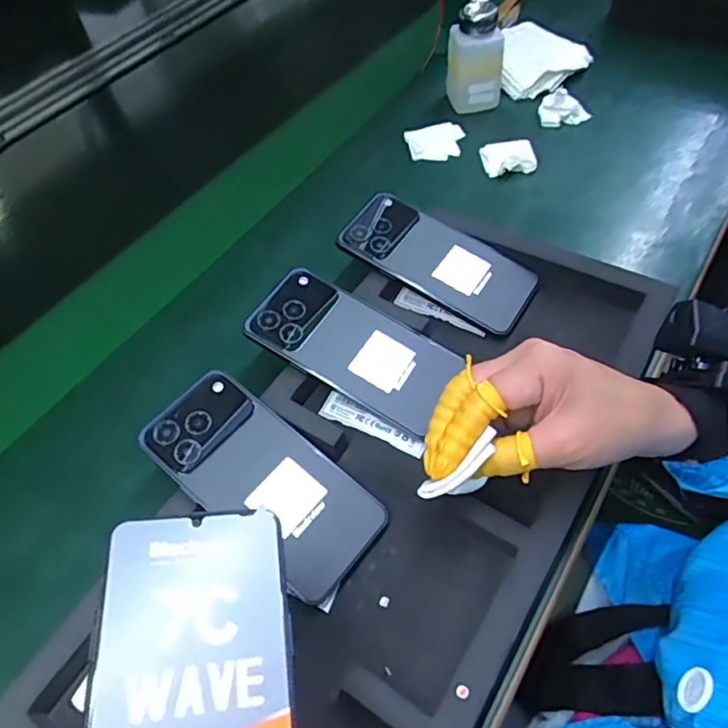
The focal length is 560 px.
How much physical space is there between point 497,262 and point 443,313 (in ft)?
0.21

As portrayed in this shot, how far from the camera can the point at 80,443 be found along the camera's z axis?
43.7 centimetres

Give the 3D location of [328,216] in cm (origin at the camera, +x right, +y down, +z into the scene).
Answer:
(-3.6, -15.0, 57.6)

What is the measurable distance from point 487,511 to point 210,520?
0.559 feet

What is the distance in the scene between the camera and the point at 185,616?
0.23 m

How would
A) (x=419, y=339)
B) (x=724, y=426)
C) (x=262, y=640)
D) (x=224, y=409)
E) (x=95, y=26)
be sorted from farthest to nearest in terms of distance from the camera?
1. (x=95, y=26)
2. (x=419, y=339)
3. (x=224, y=409)
4. (x=724, y=426)
5. (x=262, y=640)

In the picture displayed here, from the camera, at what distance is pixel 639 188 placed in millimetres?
543

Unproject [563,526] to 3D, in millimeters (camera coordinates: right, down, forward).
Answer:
(121, 99, 343)

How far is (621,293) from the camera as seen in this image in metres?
0.44

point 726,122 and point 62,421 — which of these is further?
point 726,122

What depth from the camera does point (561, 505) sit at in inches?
14.15

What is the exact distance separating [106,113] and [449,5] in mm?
934

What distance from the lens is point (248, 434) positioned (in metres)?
0.38

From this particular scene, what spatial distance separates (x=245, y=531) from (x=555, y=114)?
56.7 centimetres

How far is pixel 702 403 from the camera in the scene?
31.3cm

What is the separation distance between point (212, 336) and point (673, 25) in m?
0.63

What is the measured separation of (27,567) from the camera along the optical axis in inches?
15.36

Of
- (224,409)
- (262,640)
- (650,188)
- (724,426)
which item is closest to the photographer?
(262,640)

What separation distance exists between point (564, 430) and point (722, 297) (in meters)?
0.61

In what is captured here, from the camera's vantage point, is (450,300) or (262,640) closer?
(262,640)

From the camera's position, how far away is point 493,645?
0.998 feet

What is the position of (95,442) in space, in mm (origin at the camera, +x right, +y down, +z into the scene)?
(-208, 60, 437)

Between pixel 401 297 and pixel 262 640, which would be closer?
pixel 262 640
